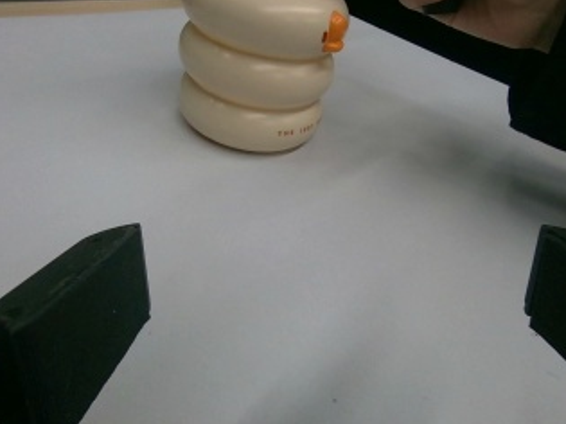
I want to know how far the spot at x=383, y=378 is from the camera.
17 cm
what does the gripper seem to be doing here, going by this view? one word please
reaching
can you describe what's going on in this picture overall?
a cream object made of stacked rounded rings, with a small orange beak-like piece on its side, sits on a plain pale surface near the top of the view. dark gripper jaws poke in from the left and right edges. part of a hand and something black show up in the top right corner.
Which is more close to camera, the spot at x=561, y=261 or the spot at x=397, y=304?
the spot at x=561, y=261
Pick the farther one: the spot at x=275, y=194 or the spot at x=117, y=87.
the spot at x=117, y=87
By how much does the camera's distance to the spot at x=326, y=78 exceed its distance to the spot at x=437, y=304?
4 cm
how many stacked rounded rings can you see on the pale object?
three rings
